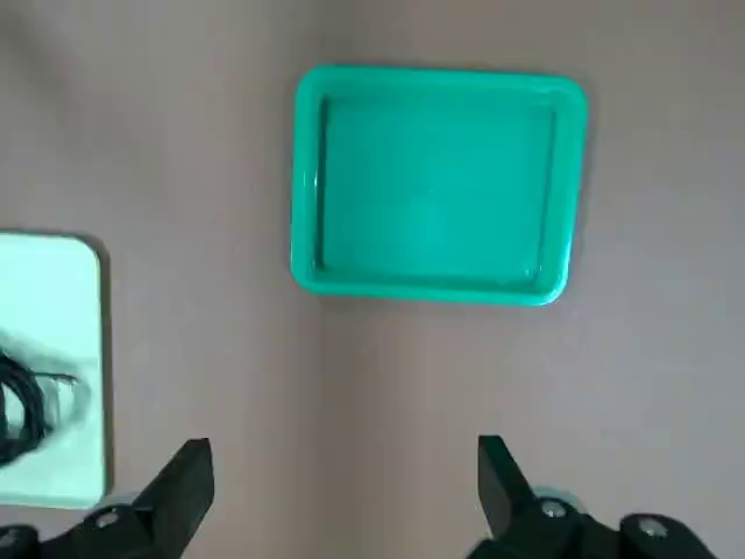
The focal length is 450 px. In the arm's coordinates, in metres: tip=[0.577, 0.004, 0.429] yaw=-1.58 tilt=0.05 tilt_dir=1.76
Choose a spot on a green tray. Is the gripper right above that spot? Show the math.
Green tray: at (437, 182)
Spot straight below the gripper: (382, 285)
Gap right in the picture ≈ 0.066 m
Gap up in the picture ≈ 0.124 m
Picture right, in the arm's axes = (cos(yaw), sin(yaw)) = (cos(-1.58), sin(-1.58)) = (-0.009, -1.000)
Picture up, in the arm's axes = (-sin(yaw), cos(yaw)) = (1.000, -0.009)
Move = gap right × picture right + gap up × picture up = 0.066 × (-0.009, -1.000) + 0.124 × (1.000, -0.009) = (0.123, -0.067) m
Target = tip + move = (0.577, 0.004) + (0.123, -0.067) = (0.700, -0.063) m
Length of the move = √(0.123² + (-0.067)²) = 0.140 m
Lined up (within 0.02 m)? 0.140 ≥ 0.02, so no
